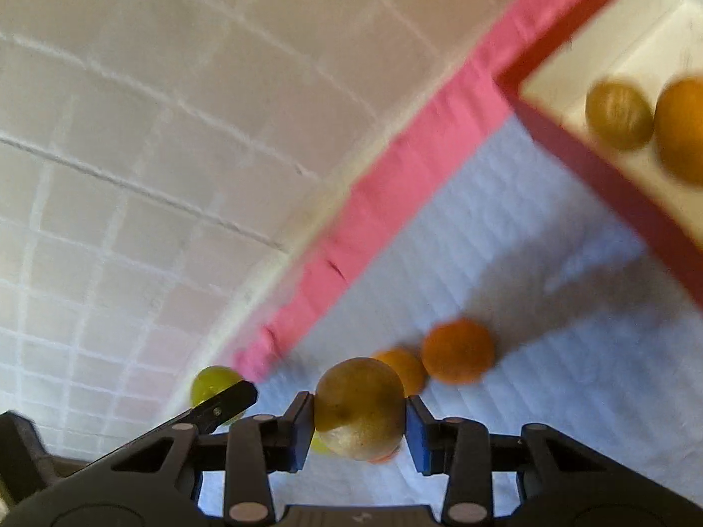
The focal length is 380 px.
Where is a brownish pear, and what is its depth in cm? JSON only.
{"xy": [359, 415], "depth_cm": 13.3}
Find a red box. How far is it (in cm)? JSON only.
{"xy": [603, 164], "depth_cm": 12.9}
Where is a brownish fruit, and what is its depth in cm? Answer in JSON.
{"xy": [619, 115], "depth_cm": 14.4}
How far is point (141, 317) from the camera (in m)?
0.347
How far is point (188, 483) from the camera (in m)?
0.070
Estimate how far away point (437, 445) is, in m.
0.099
